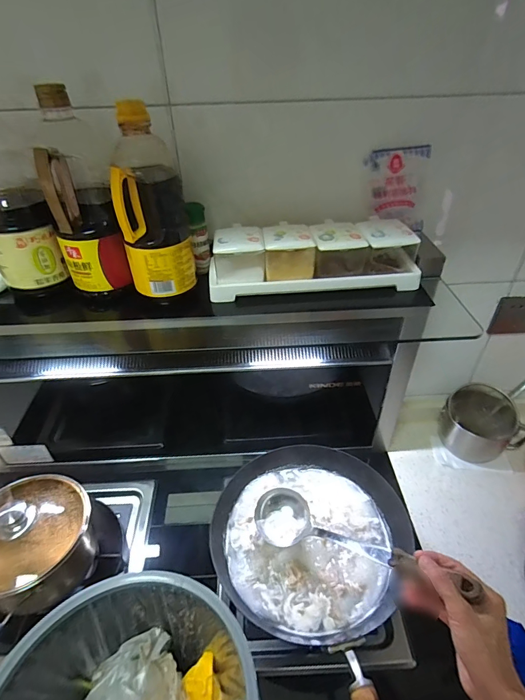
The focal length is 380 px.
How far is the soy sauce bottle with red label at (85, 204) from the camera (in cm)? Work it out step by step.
Opposite edges: (41, 84), (108, 296)
Actual size ≈ 29.7 cm
Size in the image = √((108 − 41)² + (296 − 84)²) = 222 px
Distance = focal length × actual size ÷ size in the image = 380 × 29.7 ÷ 222 = 50.8 cm
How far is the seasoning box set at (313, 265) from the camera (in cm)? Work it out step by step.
Opposite edges: (209, 265), (418, 253)
Actual size ≈ 31.1 cm
Size in the image = √((418 − 209)² + (265 − 253)²) = 209 px
Distance = focal length × actual size ÷ size in the image = 380 × 31.1 ÷ 209 = 56.5 cm
